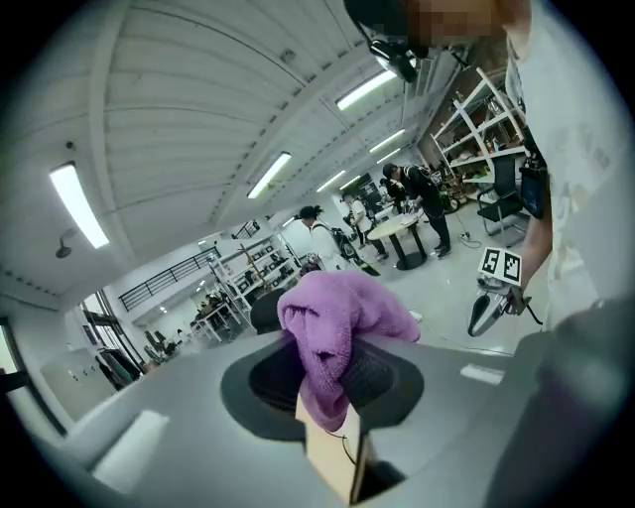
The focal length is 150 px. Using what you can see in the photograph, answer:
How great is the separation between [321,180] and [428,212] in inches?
140.92

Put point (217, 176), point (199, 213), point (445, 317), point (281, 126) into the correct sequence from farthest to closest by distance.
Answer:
point (199, 213), point (217, 176), point (281, 126), point (445, 317)

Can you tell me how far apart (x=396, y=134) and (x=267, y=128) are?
3.823 m

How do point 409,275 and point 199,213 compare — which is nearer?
point 409,275

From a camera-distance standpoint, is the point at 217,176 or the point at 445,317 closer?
the point at 445,317

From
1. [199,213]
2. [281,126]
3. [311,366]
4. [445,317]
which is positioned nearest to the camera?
[311,366]

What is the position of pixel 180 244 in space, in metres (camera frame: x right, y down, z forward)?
(-2.949, -0.187, 2.556)

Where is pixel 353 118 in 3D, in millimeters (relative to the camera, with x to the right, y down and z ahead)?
(781, -2837, 2451)

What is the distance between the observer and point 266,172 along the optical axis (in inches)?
86.07

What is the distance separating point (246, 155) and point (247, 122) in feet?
2.137

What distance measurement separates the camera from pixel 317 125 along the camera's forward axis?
2.188m

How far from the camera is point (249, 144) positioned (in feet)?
5.930

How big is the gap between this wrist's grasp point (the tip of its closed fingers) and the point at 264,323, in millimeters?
705

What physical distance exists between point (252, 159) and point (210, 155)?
66.4 cm

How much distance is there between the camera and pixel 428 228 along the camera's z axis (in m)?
3.048

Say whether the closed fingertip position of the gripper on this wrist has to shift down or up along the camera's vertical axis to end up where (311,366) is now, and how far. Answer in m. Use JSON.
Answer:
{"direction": "down", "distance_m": 0.020}

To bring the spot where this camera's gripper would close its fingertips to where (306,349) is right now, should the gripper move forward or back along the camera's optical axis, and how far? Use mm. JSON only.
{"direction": "back", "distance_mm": 26}

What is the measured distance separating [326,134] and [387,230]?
7.807 ft

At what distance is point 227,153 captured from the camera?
1.699 metres

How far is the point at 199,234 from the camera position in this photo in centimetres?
294.3

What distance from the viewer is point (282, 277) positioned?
157.79 inches

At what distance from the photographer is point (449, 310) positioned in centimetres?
113.3

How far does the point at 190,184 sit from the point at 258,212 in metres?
2.496

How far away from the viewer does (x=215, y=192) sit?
2.370 m

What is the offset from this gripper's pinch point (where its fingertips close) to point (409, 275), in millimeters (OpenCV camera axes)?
(1425, 290, 1966)

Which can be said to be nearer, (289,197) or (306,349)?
(306,349)

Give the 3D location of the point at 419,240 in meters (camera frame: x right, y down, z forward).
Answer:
(1.686, -0.208, 2.164)
